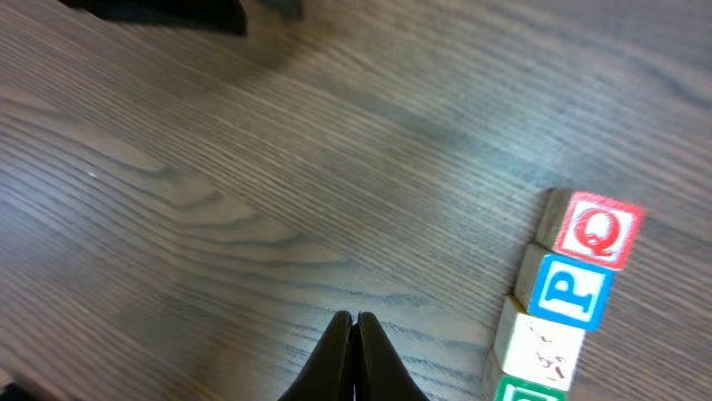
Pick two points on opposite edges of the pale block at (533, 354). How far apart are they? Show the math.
Physical size ≈ 2.9 cm
Opposite edges: (527, 379), (544, 320)
Size in the image = √((544 - 527)² + (379 - 320)²) = 61 px
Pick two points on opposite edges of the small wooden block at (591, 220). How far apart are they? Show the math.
Physical size ≈ 2.9 cm
Opposite edges: (580, 258), (599, 195)
Size in the image = √((599 - 580)² + (258 - 195)²) = 66 px
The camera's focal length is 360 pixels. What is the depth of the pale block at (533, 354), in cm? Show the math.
Distance from the camera = focal length × physical size / size in the image = 360 × 2.9 / 61 = 17.1 cm
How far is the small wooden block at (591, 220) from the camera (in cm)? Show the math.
Distance from the camera = focal length × physical size / size in the image = 360 × 2.9 / 66 = 15.8 cm
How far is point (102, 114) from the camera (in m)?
0.244
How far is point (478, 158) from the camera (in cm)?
19.5
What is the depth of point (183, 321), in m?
0.239
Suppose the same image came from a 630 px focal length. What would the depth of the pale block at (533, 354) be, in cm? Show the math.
Distance from the camera = focal length × physical size / size in the image = 630 × 2.9 / 61 = 30.0 cm
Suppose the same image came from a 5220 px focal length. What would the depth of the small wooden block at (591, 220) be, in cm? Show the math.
Distance from the camera = focal length × physical size / size in the image = 5220 × 2.9 / 66 = 229.4 cm
